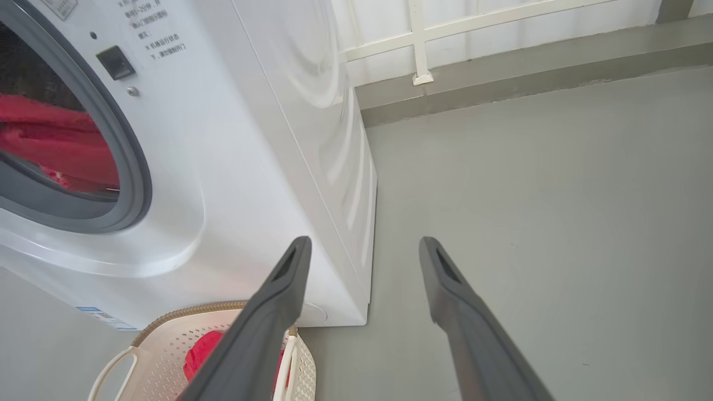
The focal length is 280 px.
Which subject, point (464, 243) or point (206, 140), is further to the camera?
point (464, 243)

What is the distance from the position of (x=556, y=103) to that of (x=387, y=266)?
0.804m

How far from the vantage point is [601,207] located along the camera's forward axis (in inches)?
21.99

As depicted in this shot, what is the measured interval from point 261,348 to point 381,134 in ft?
3.413

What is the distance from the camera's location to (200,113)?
0.219 m

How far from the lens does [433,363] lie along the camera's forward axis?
0.443 meters

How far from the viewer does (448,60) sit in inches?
45.17

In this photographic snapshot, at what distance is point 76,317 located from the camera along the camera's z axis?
0.761 m

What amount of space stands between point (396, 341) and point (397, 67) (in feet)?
3.666

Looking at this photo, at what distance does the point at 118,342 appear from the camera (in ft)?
2.131

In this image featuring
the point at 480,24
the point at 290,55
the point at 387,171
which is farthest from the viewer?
the point at 480,24

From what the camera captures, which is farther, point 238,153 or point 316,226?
point 316,226

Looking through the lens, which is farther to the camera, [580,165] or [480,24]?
[480,24]

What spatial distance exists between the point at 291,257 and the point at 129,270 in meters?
0.478

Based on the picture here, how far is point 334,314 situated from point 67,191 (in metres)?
0.458

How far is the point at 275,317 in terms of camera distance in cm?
7.4

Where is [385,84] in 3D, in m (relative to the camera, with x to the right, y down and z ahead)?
(0.129, -0.599, 1.175)

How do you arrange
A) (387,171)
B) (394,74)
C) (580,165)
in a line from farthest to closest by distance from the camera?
(394,74) > (387,171) > (580,165)

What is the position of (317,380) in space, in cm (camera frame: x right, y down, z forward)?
(-6.6, 27.2, 47.1)

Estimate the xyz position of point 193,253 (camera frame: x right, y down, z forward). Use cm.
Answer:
(-21.7, 4.1, 36.2)

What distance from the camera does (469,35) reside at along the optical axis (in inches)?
42.46

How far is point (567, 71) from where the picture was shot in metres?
0.877

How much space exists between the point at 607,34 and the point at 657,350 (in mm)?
1205
